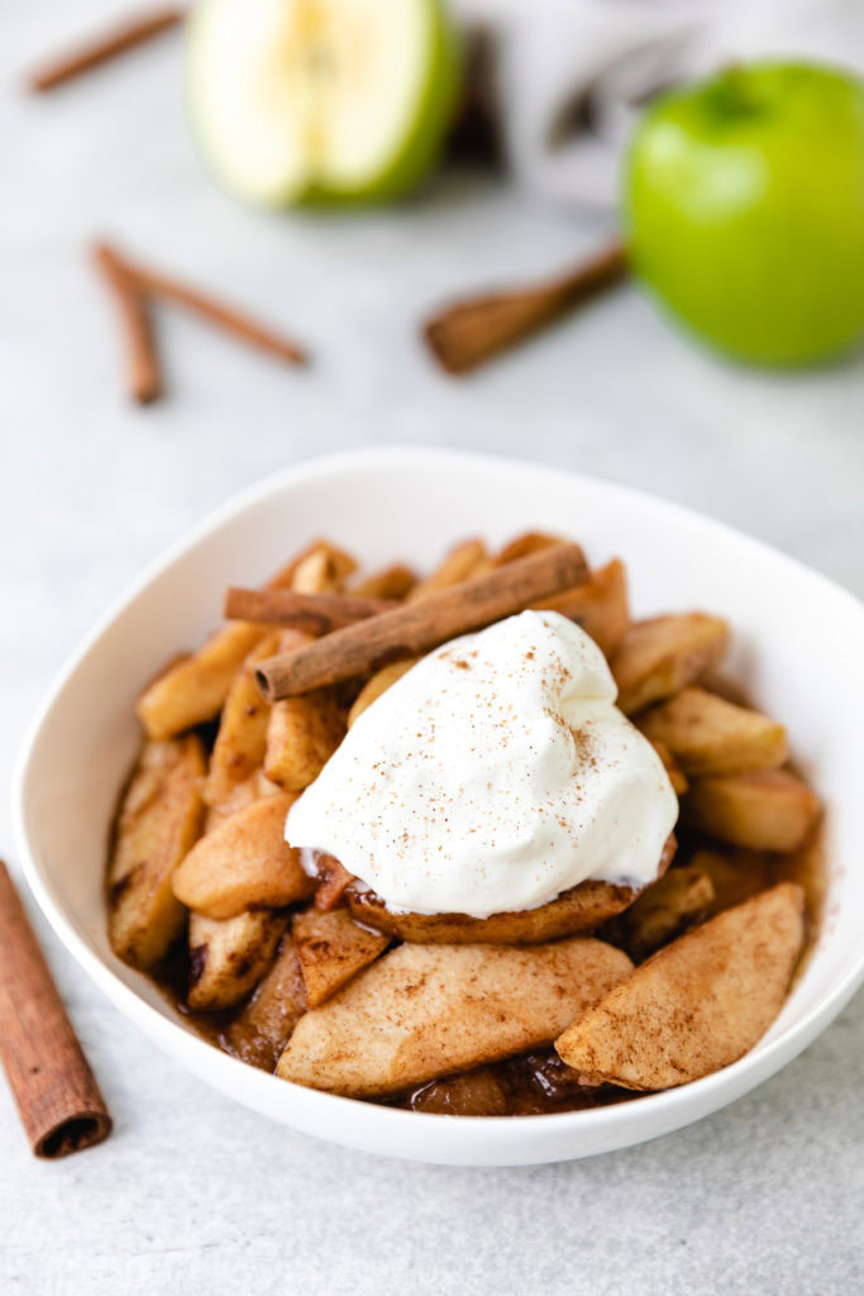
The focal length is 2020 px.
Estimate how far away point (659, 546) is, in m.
0.449
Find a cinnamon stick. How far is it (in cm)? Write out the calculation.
Position in the image: (421, 623)
Edge pixels: (261, 687), (585, 560)
Size in the image = sqrt((585 - 261)^2 + (687 - 560)^2) = 348 px
Real size: about 7.0 cm
Distance = focal length * real size / size in the image = 2020 * 7.0 / 348 = 40.6 cm
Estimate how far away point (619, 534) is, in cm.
45.3
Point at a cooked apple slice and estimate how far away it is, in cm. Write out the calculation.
Position in the image: (444, 1013)
Edge pixels: (278, 1062), (629, 961)
Size in the image = sqrt((629 - 278)^2 + (1062 - 961)^2) = 365 px
Real size: about 6.5 cm
Distance = focal length * real size / size in the image = 2020 * 6.5 / 365 = 36.0 cm
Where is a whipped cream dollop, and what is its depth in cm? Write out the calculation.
Position in the image: (491, 778)
Edge pixels: (285, 825), (647, 741)
Size in the image = sqrt((647 - 285)^2 + (825 - 741)^2) = 372 px
Real size: about 6.7 cm
Distance = focal length * real size / size in the image = 2020 * 6.7 / 372 = 36.4 cm
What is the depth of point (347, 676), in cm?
40.1
